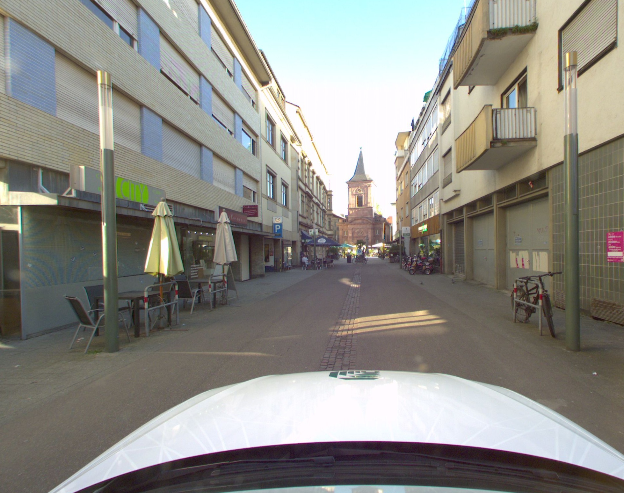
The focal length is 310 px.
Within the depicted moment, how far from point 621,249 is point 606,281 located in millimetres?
758

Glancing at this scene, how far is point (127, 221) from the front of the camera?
9072mm

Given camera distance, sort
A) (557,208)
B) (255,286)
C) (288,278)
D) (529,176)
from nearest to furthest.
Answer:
(557,208) → (529,176) → (255,286) → (288,278)

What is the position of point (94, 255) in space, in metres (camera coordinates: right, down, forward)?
(-5.01, 0.21, 7.98)

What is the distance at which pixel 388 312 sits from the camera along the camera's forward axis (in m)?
7.69

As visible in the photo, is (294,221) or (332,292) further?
(294,221)

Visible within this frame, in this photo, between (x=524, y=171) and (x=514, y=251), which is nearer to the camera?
(x=524, y=171)

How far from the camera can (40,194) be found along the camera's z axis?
6.31 meters

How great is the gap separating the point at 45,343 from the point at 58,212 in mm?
2671

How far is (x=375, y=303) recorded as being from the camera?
923cm

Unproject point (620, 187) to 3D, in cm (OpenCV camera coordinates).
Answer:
(600, -114, 532)

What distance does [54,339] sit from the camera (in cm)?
623

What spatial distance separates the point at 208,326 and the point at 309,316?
223 centimetres

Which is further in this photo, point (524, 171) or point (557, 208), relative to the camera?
point (524, 171)

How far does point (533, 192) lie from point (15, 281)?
12.4 m

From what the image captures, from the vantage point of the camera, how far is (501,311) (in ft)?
23.3

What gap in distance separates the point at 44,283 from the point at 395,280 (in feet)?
44.6

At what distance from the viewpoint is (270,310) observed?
856 cm

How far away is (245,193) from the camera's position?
18.3 metres

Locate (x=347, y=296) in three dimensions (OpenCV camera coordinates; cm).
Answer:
(135, 180, 1101)

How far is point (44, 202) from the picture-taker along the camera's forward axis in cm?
629

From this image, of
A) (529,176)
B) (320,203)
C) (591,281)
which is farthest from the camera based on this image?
(320,203)

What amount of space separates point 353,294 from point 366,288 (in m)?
2.07
